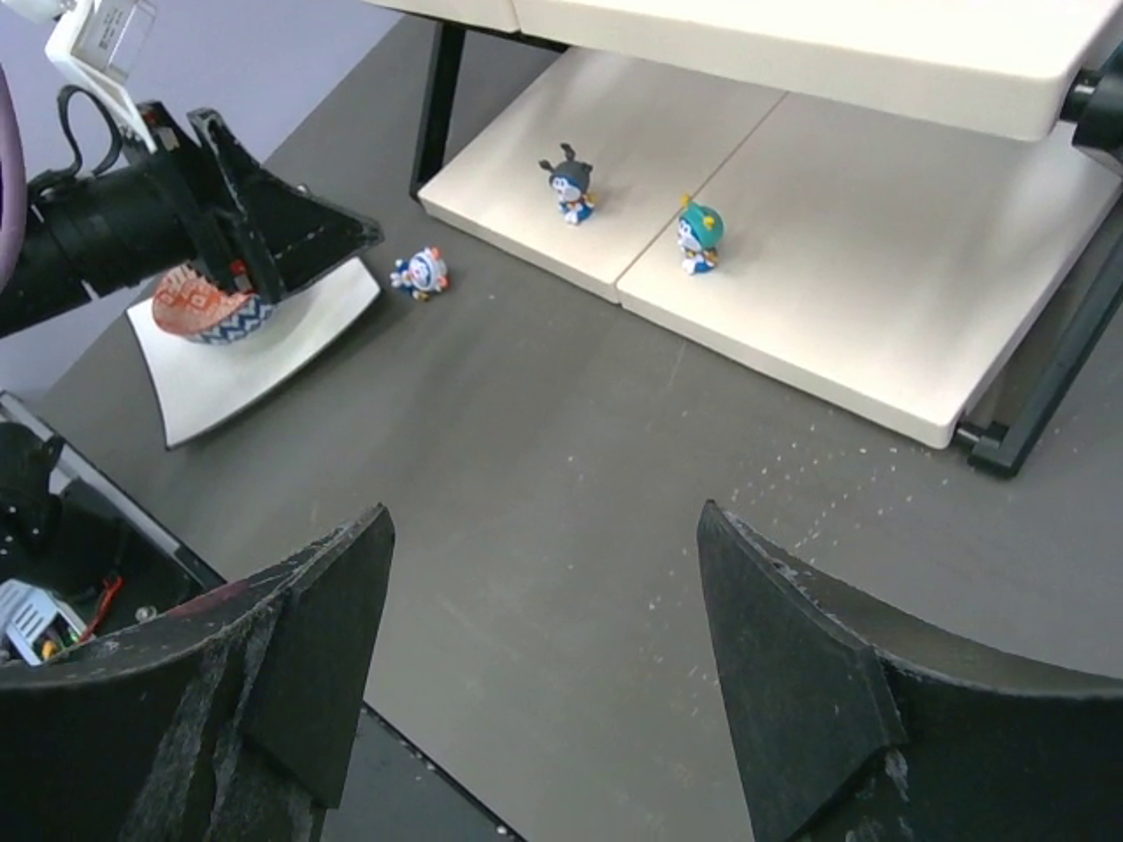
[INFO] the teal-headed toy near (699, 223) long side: 46 millimeters
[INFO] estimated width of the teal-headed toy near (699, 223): 27 millimeters
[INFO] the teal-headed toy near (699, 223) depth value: 424 millimeters
